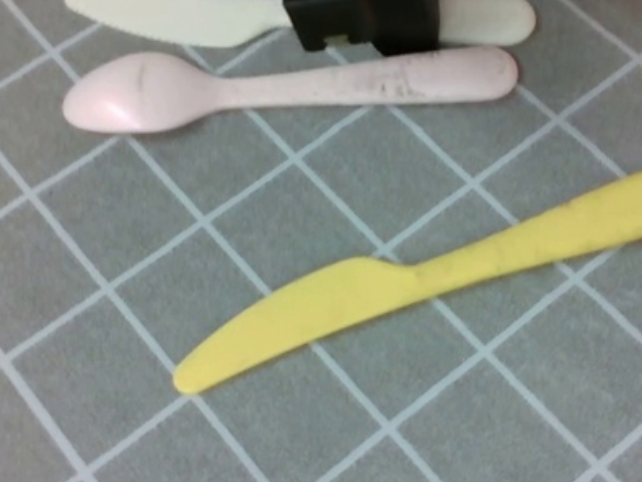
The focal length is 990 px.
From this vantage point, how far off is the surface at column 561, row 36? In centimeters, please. Looks like 37 centimeters.
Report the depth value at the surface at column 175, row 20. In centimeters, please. It's 39 centimeters away.
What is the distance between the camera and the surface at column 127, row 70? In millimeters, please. Roughly 368 millimeters.
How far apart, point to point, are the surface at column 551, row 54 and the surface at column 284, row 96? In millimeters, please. Around 99 millimeters.
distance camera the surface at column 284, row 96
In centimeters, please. Looks like 36 centimeters.
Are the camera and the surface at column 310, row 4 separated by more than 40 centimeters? No.
